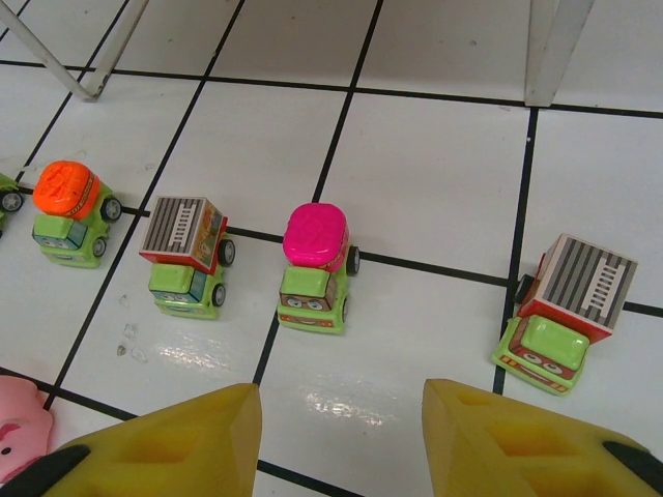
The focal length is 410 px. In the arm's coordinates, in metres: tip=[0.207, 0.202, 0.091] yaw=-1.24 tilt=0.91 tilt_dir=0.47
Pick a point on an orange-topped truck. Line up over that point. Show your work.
Orange-topped truck: pixel (67, 212)
Going straight down, the gripper lands at: (378, 421)
Error right in the picture ≈ -0.146 m
Error up in the picture ≈ 0.099 m
Picture right, in the arm's axes = (cos(yaw), sin(yaw)) = (cos(-1.24), sin(-1.24)) = (0.325, -0.946)
Picture up, in the arm's axes = (-sin(yaw), cos(yaw)) = (0.946, 0.325)
Move = error right * picture right + error up * picture up = -0.146 * (0.325, -0.946) + 0.099 * (0.946, 0.325) = (0.046, 0.170) m
Target = tip + move = (0.207, 0.202) + (0.046, 0.170) = (0.253, 0.372) m
Distance to move = sqrt(0.046^2 + 0.170^2) = 0.176 m
Lined up before the move (within 0.02 m)? 0.176 >= 0.02, so no
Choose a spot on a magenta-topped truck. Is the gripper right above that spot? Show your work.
Magenta-topped truck: pixel (314, 264)
Going straight down, the gripper lands at: (378, 421)
Error right in the picture ≈ -0.019 m
Error up in the picture ≈ 0.058 m
Picture right, in the arm's axes = (cos(yaw), sin(yaw)) = (cos(-1.24), sin(-1.24)) = (0.325, -0.946)
Picture up, in the arm's axes = (-sin(yaw), cos(yaw)) = (0.946, 0.325)
Move = error right * picture right + error up * picture up = -0.019 * (0.325, -0.946) + 0.058 * (0.946, 0.325) = (0.049, 0.037) m
Target = tip + move = (0.207, 0.202) + (0.049, 0.037) = (0.256, 0.239) m
Distance to move = sqrt(0.049^2 + 0.037^2) = 0.061 m
Lined up (within 0.02 m)? 0.061 >= 0.02, so no
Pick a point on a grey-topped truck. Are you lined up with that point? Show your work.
Grey-topped truck: pixel (184, 254)
Going straight down, the gripper lands at: (378, 421)
Error right in the picture ≈ -0.073 m
Error up in the picture ≈ 0.066 m
Picture right, in the arm's axes = (cos(yaw), sin(yaw)) = (cos(-1.24), sin(-1.24)) = (0.325, -0.946)
Picture up, in the arm's axes = (-sin(yaw), cos(yaw)) = (0.946, 0.325)
Move = error right * picture right + error up * picture up = -0.073 * (0.325, -0.946) + 0.066 * (0.946, 0.325) = (0.039, 0.091) m
Target = tip + move = (0.207, 0.202) + (0.039, 0.091) = (0.246, 0.293) m
Distance to move = sqrt(0.039^2 + 0.091^2) = 0.099 m
Lined up (within 0.02 m)? 0.099 >= 0.02, so no
